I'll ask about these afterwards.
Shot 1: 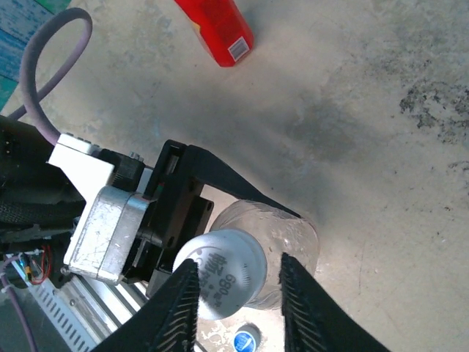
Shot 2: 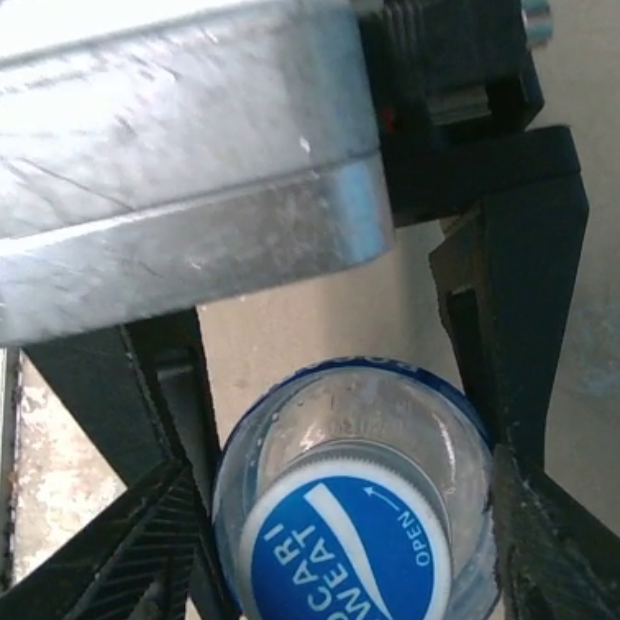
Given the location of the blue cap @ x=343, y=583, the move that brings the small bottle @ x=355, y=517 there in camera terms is 0.2 cm left, 0.9 cm down and 0.0 cm forward.
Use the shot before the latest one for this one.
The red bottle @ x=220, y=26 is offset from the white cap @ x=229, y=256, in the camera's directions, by 1.4 cm left, 19.8 cm up and 22.6 cm forward.
